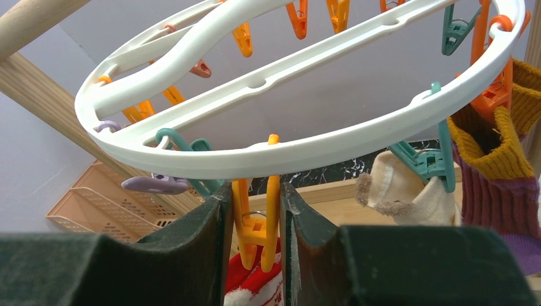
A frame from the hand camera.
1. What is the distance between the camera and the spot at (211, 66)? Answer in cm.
69.3 centimetres from the camera.
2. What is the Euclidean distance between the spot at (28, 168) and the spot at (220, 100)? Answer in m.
Roughly 0.701 metres in a straight line.
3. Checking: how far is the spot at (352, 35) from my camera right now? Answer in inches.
Somewhere near 7.3 inches.
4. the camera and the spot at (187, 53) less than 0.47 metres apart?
Yes
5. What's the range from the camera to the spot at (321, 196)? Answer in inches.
Estimated at 25.1 inches.
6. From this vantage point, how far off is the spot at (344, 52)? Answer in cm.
Looks like 18.3 centimetres.
